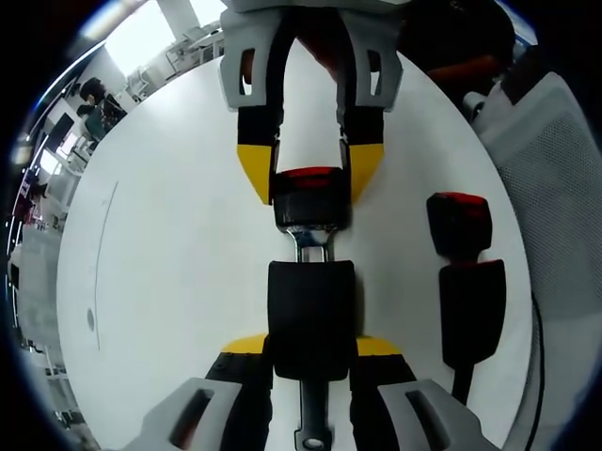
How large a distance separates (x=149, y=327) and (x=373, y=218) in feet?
0.780

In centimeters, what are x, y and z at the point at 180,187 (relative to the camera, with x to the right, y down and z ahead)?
(-14.3, -5.7, 18.0)

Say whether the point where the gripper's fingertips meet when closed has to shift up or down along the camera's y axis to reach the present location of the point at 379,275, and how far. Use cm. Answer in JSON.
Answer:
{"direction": "up", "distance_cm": 3.3}

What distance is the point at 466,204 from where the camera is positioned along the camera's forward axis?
4.28 inches

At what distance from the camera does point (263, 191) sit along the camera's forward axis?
12.3 cm

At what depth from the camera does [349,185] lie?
0.124 metres

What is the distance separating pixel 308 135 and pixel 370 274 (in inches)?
5.51

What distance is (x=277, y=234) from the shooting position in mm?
150

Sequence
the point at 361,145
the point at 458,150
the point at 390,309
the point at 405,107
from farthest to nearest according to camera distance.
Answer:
the point at 405,107, the point at 458,150, the point at 390,309, the point at 361,145

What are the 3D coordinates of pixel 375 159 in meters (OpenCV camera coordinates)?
(0.039, -0.048, 0.107)

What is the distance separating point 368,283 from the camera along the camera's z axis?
0.132 meters

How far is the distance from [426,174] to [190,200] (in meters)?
0.227

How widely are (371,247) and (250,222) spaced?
0.095m

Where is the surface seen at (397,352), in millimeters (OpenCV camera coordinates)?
(40, 52, 75)

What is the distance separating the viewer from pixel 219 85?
24.9 centimetres

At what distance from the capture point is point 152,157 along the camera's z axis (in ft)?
0.696

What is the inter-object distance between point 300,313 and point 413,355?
0.091 metres

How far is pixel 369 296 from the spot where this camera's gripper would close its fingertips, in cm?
4.4

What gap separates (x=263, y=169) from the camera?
0.109 metres

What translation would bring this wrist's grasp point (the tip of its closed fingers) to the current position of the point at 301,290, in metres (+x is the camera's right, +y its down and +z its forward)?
(-0.008, -0.031, -0.011)

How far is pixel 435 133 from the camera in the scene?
0.538 feet

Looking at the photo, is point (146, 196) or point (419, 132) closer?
point (419, 132)

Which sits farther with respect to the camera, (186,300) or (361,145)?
(186,300)

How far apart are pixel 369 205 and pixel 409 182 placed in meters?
0.045

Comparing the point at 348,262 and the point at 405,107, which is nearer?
the point at 348,262

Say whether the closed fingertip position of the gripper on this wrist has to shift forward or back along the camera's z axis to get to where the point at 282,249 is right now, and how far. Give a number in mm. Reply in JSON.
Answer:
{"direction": "forward", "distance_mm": 30}

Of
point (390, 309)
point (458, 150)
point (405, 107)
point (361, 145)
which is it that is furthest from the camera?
point (405, 107)
